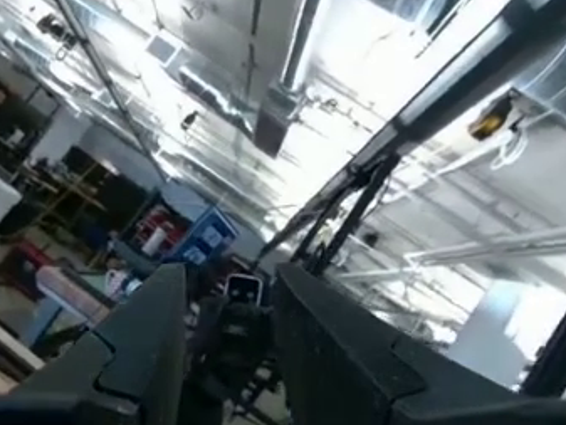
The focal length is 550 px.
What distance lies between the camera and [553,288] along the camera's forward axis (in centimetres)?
503.1

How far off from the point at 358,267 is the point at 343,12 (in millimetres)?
2975

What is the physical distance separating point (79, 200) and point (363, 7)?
3.379 metres

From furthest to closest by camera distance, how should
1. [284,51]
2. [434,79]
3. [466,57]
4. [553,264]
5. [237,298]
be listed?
[553,264] > [284,51] > [434,79] > [466,57] > [237,298]

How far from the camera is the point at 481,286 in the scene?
219.07 inches

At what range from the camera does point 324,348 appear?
0.081 m

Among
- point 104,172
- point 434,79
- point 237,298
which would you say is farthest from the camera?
point 104,172

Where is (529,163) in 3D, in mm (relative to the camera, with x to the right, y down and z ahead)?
(1677, -344, 4101)

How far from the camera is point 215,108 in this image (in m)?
5.586

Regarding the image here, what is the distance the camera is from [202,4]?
447.6cm

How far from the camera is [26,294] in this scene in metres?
4.409

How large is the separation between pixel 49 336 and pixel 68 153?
12.540 ft

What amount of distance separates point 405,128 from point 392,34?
0.857 meters

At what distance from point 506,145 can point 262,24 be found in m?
1.969

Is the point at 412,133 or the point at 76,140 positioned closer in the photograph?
the point at 412,133

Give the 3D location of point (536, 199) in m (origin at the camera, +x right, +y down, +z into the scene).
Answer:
(1.864, -0.108, 4.455)

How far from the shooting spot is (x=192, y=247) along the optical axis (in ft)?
11.510

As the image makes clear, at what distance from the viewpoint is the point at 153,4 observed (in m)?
4.868

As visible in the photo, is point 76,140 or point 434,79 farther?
point 76,140

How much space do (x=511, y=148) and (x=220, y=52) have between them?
260.5 cm

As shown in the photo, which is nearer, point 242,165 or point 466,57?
point 466,57

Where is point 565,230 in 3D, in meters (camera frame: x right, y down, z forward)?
(2.066, 0.131, 4.477)

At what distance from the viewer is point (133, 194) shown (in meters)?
5.445
